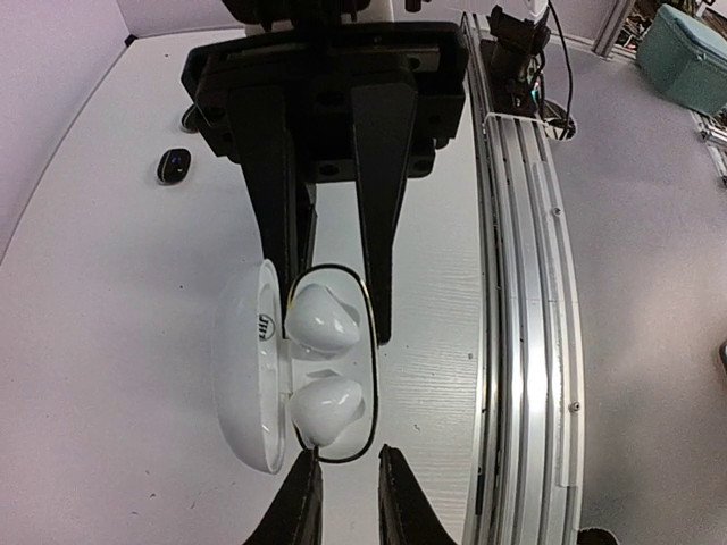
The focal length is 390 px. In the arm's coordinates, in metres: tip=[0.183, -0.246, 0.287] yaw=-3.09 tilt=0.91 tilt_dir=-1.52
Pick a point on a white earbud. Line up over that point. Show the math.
White earbud: pixel (324, 408)
Going straight down, the gripper lands at: (351, 465)
Gap right in the image ≈ -0.005 m
Gap up in the image ≈ 0.014 m
Image right, in the arm's axes = (cos(yaw), sin(yaw)) = (cos(-3.09), sin(-3.09)) = (-0.999, -0.052)
Image up, in the arm's axes = (-sin(yaw), cos(yaw)) = (0.052, -0.999)
Move = gap right × image right + gap up × image up = -0.005 × (-0.999, -0.052) + 0.014 × (0.052, -0.999) = (0.006, -0.014) m
Target = tip + move = (0.183, -0.246) + (0.006, -0.014) = (0.189, -0.260) m
Length of the move = √(0.006² + (-0.014)²) = 0.015 m
Lined up before the move (within 0.02 m)? 0.015 < 0.02, so yes
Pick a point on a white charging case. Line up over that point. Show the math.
White charging case: pixel (258, 366)
Going straight down, the gripper lands at: (351, 465)
Gap right in the image ≈ -0.020 m
Gap up in the image ≈ 0.023 m
Image right, in the arm's axes = (cos(yaw), sin(yaw)) = (cos(-3.09), sin(-3.09)) = (-0.999, -0.052)
Image up, in the arm's axes = (-sin(yaw), cos(yaw)) = (0.052, -0.999)
Move = gap right × image right + gap up × image up = -0.020 × (-0.999, -0.052) + 0.023 × (0.052, -0.999) = (0.021, -0.022) m
Target = tip + move = (0.183, -0.246) + (0.021, -0.022) = (0.204, -0.268) m
Length of the move = √(0.021² + (-0.022)²) = 0.030 m
Lined up before the move (within 0.02 m)? 0.030 ≥ 0.02, so no
